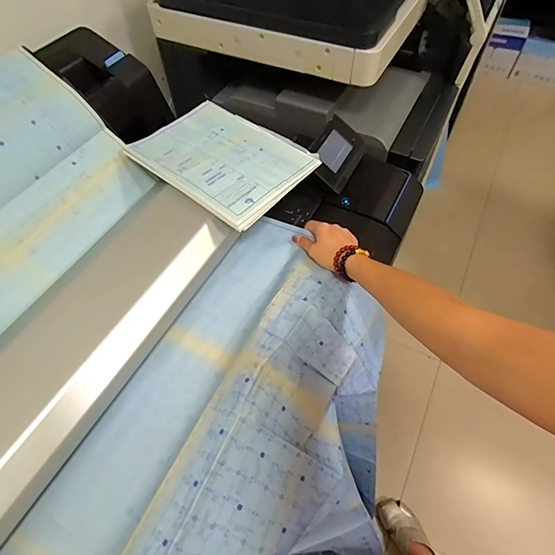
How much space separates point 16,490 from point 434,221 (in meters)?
1.93

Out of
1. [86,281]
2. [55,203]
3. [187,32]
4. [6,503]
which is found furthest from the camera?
[187,32]

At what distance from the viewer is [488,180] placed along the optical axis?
6.504 ft

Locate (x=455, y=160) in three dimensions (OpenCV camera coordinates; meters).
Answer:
(0.924, -0.607, 1.958)

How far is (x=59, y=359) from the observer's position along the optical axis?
1.738 feet

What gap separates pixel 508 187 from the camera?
1.97 metres

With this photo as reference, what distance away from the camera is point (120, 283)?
0.58 meters

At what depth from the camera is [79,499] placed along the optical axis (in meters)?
0.47

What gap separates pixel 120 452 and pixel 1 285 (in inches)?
13.03

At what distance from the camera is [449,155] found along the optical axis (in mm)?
1942

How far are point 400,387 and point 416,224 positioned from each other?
0.85 meters

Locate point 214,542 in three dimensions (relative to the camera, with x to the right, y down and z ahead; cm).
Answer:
(-7.0, 29.4, 41.8)

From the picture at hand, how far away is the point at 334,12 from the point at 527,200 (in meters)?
1.64

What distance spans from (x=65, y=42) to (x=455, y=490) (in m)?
1.73

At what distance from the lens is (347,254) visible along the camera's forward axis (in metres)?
0.56

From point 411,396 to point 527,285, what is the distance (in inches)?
35.12

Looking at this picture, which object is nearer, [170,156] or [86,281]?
[86,281]

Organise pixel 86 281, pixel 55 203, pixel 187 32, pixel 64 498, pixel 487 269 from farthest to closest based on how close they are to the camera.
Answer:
pixel 487 269
pixel 187 32
pixel 55 203
pixel 86 281
pixel 64 498

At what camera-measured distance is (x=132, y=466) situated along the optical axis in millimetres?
485

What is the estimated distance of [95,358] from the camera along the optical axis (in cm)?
51.9

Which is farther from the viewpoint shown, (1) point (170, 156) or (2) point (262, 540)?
(1) point (170, 156)

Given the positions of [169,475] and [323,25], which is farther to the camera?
[323,25]

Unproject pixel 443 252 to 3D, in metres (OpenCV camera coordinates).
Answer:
(0.831, -0.126, 1.881)
